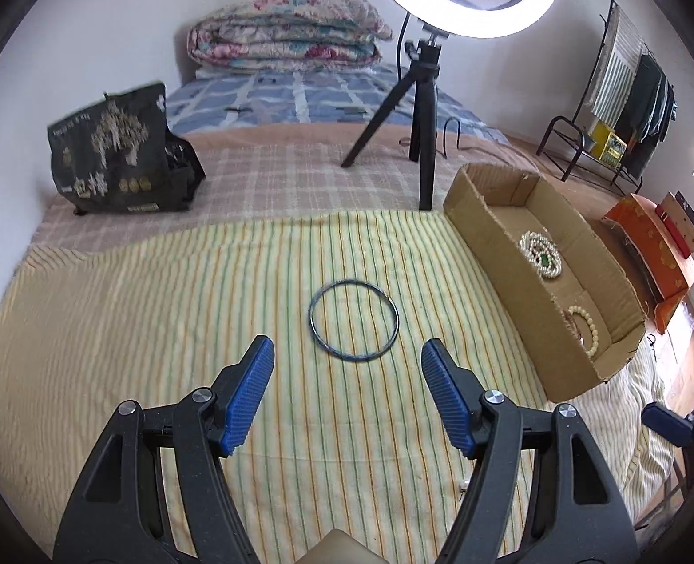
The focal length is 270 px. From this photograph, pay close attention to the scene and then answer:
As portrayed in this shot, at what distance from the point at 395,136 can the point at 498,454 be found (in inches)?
18.61

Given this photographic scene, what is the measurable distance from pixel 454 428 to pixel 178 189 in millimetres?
310

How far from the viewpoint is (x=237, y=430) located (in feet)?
0.226

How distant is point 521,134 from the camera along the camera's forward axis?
1.537 meters

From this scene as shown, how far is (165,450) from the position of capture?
0.422 feet

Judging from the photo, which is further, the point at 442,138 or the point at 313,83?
the point at 313,83

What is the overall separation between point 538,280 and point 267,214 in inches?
10.17

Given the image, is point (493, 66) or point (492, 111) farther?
point (492, 111)

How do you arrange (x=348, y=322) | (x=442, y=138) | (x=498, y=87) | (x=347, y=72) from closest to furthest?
1. (x=348, y=322)
2. (x=442, y=138)
3. (x=347, y=72)
4. (x=498, y=87)

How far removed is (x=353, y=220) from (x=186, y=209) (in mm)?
189

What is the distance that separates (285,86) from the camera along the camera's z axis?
0.610 meters

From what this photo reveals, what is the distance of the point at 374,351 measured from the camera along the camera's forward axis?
196 mm

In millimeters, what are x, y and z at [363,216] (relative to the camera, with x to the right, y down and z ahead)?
(17, -66, 271)

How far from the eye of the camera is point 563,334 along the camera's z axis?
0.512ft

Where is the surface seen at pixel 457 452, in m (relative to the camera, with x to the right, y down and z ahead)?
(0.077, 0.121, 0.154)

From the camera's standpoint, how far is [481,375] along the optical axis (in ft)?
0.624

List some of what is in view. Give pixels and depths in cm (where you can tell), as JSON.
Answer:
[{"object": "dark printed bag", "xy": [116, 155]}, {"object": "thin dark bangle", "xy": [353, 321]}, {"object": "cardboard box", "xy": [486, 240], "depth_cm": 23.3}, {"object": "black tripod", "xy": [421, 106], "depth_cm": 24.1}, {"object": "orange box", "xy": [655, 252]}]

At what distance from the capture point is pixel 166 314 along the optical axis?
0.187 meters
